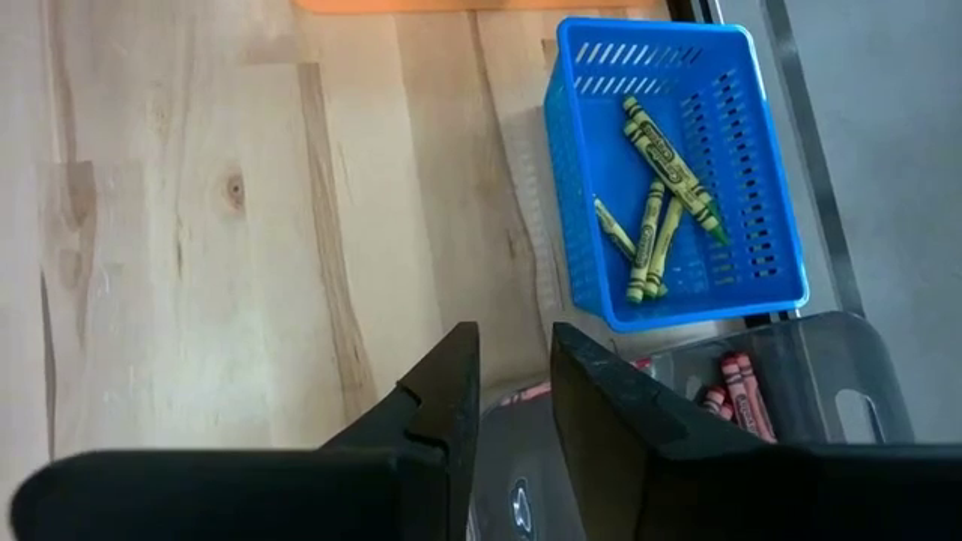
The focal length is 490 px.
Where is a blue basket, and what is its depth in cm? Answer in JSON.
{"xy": [680, 65], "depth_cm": 27.7}
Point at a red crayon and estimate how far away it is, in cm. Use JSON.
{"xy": [749, 382], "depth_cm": 27.4}
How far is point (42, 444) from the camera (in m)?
0.206
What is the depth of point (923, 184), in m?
1.512
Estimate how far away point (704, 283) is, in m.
0.288
